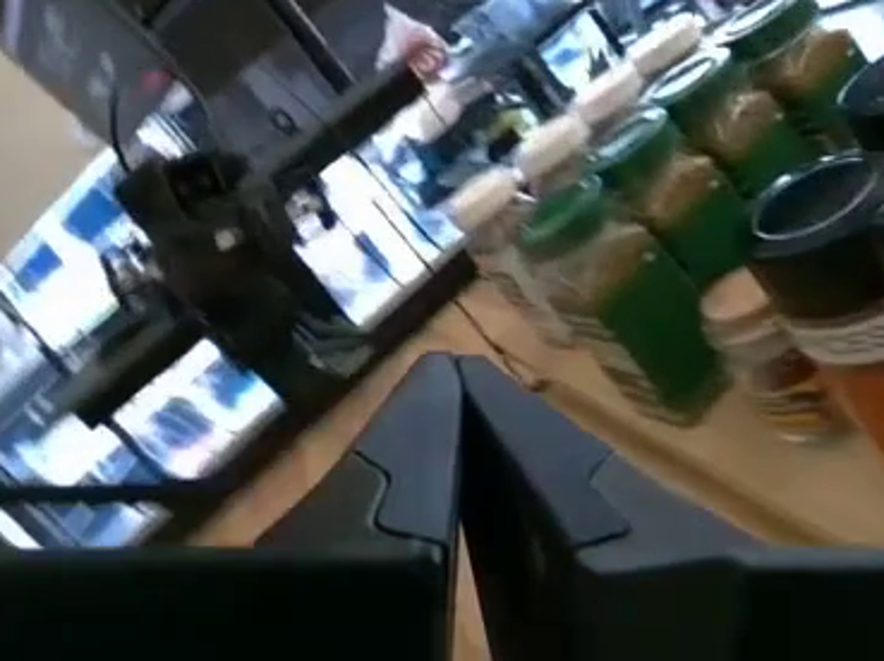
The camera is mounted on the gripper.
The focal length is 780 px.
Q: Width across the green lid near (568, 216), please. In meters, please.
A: about 0.035 m
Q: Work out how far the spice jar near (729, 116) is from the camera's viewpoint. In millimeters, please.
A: about 332 mm
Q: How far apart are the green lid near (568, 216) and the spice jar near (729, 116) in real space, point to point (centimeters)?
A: about 8.8 cm
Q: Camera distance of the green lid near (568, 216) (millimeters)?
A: about 313 mm
